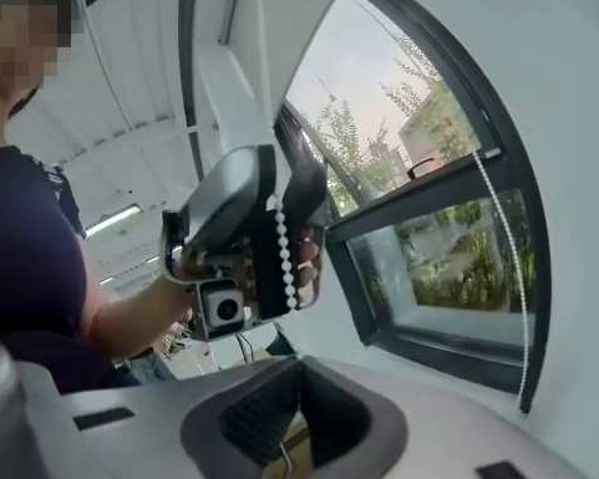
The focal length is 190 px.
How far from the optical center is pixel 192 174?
254.3 centimetres

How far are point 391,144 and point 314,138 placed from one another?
40.8cm

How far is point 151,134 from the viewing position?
156.1cm

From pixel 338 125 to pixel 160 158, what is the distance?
2.44 m

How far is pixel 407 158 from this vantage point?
0.64 metres

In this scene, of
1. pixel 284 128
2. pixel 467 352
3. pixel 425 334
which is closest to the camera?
pixel 467 352

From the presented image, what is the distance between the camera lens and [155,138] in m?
1.57

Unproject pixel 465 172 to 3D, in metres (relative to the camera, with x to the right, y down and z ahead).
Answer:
(0.359, -0.160, 0.327)

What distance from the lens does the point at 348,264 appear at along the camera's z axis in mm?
915

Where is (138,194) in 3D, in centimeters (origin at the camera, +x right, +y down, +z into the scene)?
(-254.0, -78.6, 248.0)

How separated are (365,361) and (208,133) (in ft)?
7.58

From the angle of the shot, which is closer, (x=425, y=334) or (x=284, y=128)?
(x=425, y=334)

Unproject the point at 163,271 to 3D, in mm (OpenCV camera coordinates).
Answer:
(-104, 22, 124)

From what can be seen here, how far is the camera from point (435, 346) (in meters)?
0.59

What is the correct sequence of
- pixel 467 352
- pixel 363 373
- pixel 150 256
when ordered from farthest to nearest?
pixel 150 256
pixel 467 352
pixel 363 373

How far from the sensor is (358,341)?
868 millimetres

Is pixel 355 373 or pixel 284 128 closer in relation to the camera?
pixel 355 373

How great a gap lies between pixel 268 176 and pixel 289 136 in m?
0.96

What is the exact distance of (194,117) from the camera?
5.392ft

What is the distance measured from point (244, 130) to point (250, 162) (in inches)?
37.92

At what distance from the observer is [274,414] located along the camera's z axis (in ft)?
0.23

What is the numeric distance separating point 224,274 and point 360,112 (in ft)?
2.70

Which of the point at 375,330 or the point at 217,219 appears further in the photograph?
the point at 375,330
